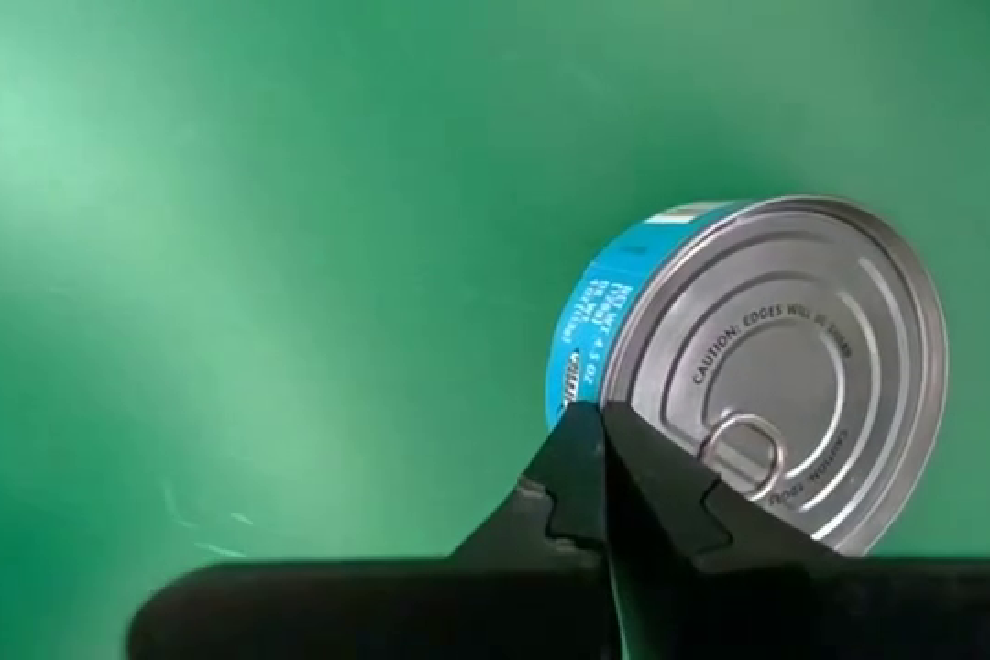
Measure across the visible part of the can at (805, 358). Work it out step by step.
Physical size: about 8.3 cm
Edge pixels: (588, 265), (940, 417)
Size in pixels = sqrt((940 - 588)^2 + (417 - 265)^2) = 383 px
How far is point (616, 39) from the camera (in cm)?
15.5
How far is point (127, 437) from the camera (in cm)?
24.1
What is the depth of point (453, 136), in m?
0.17
